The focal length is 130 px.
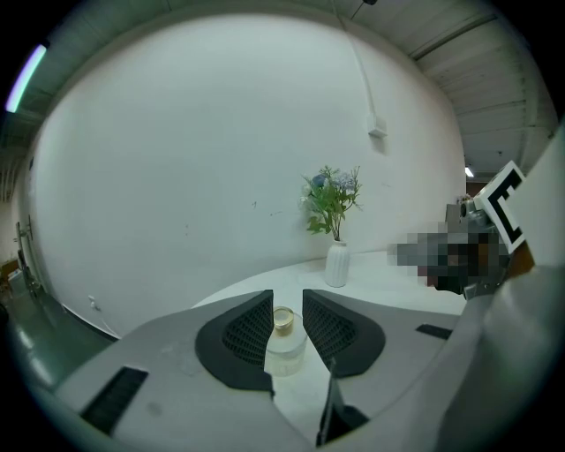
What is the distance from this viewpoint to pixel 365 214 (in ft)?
1.644

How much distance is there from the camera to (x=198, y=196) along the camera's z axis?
0.383 m

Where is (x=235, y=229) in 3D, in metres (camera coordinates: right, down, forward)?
(-0.160, 0.015, 0.422)

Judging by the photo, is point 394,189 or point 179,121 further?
point 394,189

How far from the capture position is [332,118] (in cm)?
41.3

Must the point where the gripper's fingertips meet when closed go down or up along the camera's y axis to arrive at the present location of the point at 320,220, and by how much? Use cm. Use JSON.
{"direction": "up", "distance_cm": 6.8}

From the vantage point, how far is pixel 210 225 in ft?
1.329

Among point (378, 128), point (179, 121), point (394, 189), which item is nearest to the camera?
point (179, 121)

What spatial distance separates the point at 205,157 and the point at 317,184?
36.0cm

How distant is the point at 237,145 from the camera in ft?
1.240

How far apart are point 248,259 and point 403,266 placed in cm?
56.3

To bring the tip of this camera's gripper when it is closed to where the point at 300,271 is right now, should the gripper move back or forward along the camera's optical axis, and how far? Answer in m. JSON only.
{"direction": "forward", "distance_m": 0.295}

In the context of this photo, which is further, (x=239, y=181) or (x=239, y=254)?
(x=239, y=254)

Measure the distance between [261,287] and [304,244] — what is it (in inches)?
8.53

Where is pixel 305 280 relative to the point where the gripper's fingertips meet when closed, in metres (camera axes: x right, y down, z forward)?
(0.054, 0.102, 0.246)

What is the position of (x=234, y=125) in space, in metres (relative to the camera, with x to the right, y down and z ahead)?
(-0.163, -0.327, 0.363)

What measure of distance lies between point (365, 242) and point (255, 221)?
46.6 centimetres

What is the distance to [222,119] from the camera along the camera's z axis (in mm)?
352

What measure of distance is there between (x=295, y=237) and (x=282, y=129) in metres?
0.374

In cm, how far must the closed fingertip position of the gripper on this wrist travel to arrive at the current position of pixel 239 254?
36.7

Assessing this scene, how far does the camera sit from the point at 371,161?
0.471m

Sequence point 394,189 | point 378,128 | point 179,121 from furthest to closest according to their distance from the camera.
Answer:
point 394,189 > point 378,128 > point 179,121

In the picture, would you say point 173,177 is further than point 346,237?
No

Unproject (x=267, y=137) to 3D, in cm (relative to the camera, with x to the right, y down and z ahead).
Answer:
(-5.6, -29.0, 39.0)

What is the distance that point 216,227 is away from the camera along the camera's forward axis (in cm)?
41.0

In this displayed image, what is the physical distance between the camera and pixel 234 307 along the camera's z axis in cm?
7.8

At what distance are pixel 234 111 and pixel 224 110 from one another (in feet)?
0.113
